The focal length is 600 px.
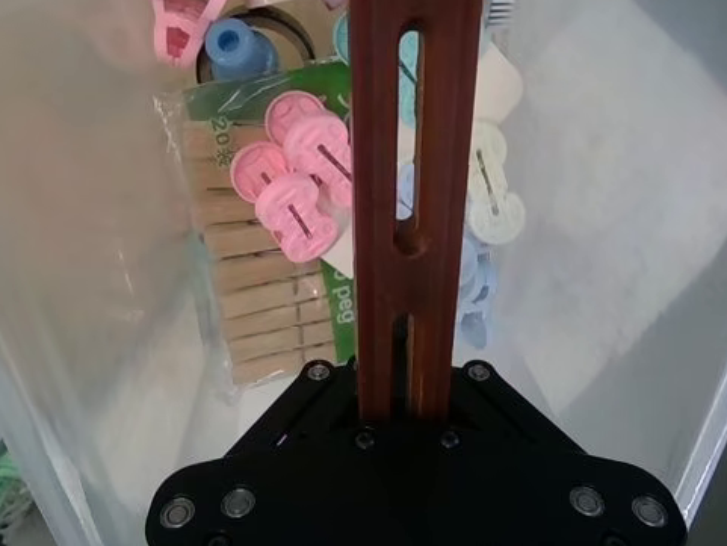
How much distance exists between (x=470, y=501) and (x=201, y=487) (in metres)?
0.050

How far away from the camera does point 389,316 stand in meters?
0.117

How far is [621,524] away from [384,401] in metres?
0.049

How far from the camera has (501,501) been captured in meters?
0.110

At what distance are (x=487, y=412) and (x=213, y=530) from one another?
0.066 m

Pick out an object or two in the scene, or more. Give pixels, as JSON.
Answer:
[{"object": "clothes pegs", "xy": [254, 306]}]

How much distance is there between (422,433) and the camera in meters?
0.125

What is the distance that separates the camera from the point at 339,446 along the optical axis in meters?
0.121

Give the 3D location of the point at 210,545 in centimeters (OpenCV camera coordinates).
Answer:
(-2.6, 4.7, 10.4)

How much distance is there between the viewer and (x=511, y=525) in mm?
106

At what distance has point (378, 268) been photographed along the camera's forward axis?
110 millimetres

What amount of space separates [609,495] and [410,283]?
0.175 ft

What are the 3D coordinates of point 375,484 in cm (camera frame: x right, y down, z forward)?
(0.2, 3.9, 11.3)

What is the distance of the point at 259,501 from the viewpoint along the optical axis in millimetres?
110

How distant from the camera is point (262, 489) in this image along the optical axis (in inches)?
4.44
